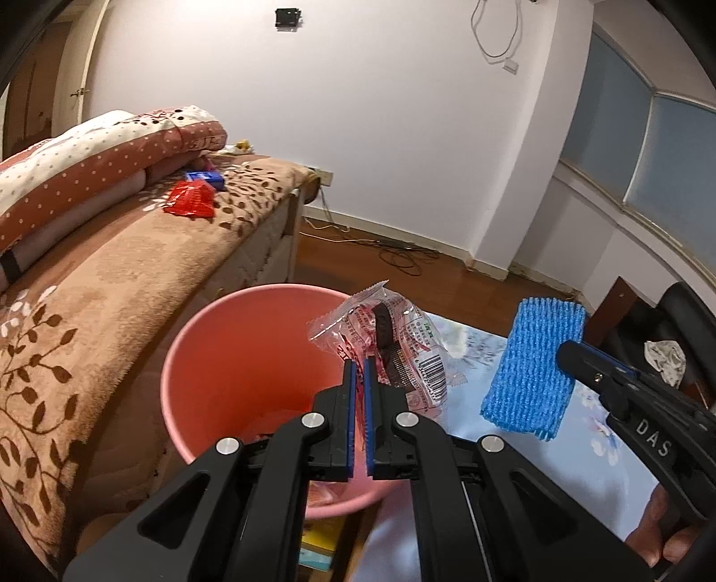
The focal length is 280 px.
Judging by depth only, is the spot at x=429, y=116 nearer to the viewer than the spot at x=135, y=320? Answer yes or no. no
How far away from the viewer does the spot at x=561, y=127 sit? 1062 mm
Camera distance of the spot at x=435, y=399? 130 mm
